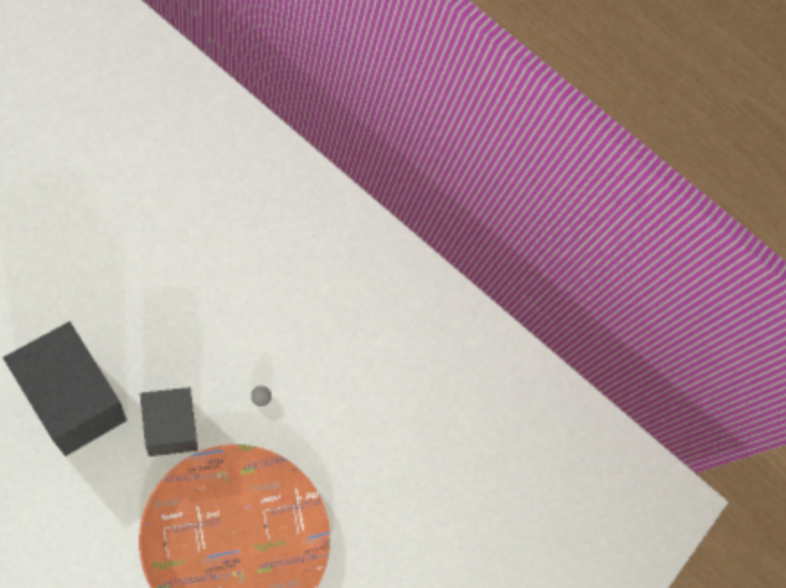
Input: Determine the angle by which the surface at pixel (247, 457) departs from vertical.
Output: approx. 55°
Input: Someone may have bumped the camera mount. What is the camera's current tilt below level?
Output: approx. 66°
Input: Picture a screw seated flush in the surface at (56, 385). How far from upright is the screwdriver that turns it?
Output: approx. 0°
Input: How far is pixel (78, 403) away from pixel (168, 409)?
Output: approx. 9.9 cm
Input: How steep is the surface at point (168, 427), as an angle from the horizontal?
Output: approx. 0°
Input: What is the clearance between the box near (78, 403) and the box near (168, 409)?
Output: approx. 2.0 cm
